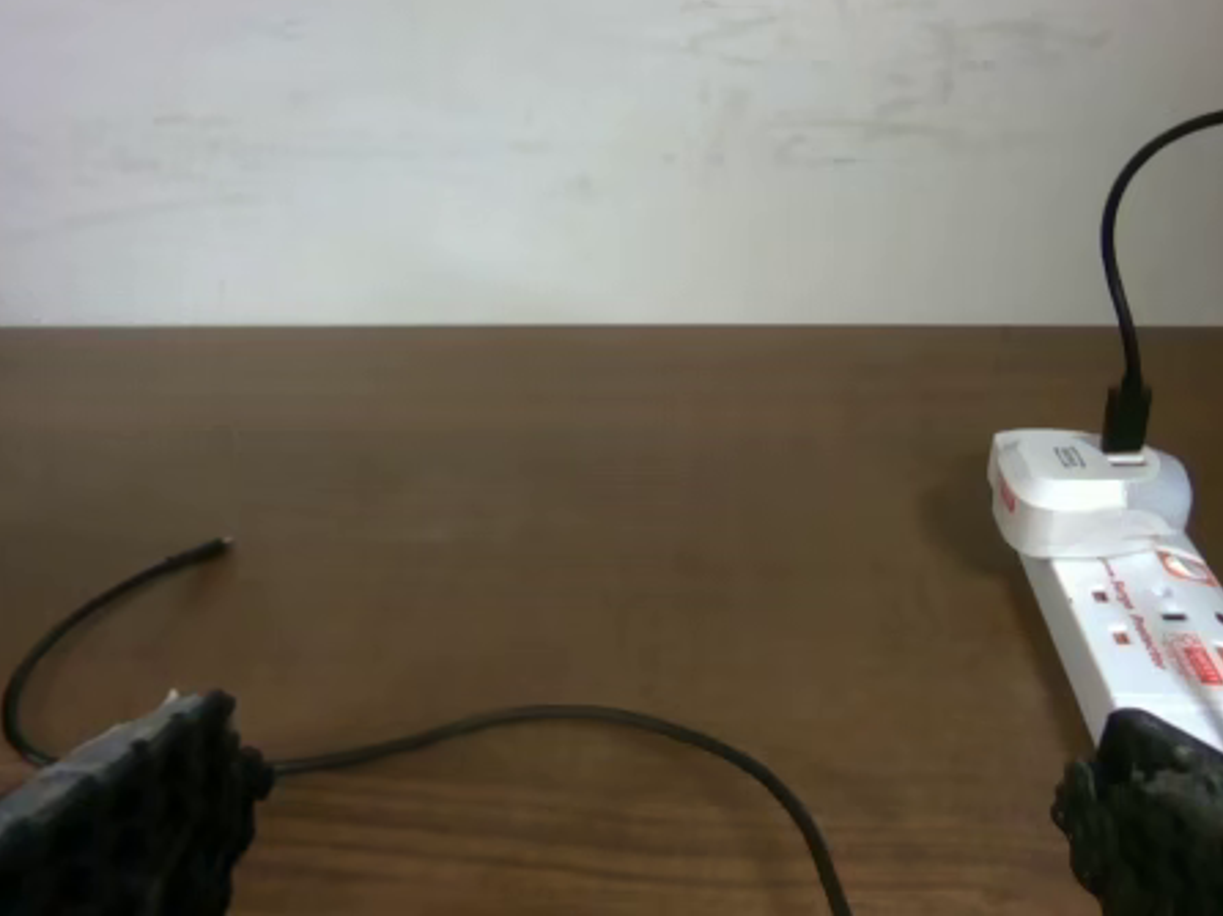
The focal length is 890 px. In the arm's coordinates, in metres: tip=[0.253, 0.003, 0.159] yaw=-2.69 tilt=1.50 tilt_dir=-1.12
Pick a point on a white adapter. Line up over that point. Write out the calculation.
White adapter: at (1087, 489)
Going straight down, the gripper lands: below the image
Error right in the image ≈ 0.156 m
Error up in the image ≈ 0.222 m
Image right, in the arm's axes = (cos(yaw), sin(yaw)) = (cos(-2.69), sin(-2.69)) = (-0.900, -0.436)
Image up, in the arm's axes = (-sin(yaw), cos(yaw)) = (0.436, -0.900)
Move = error right × image right + error up × image up = 0.156 × (-0.900, -0.436) + 0.222 × (0.436, -0.900) = (-0.044, -0.268) m
Target = tip + move = (0.253, 0.003) + (-0.044, -0.268) = (0.209, -0.265) m
Length of the move = √((-0.044)² + (-0.268)²) = 0.272 m
Lined up before the move (within 0.02 m)? 0.272 ≥ 0.02, so no
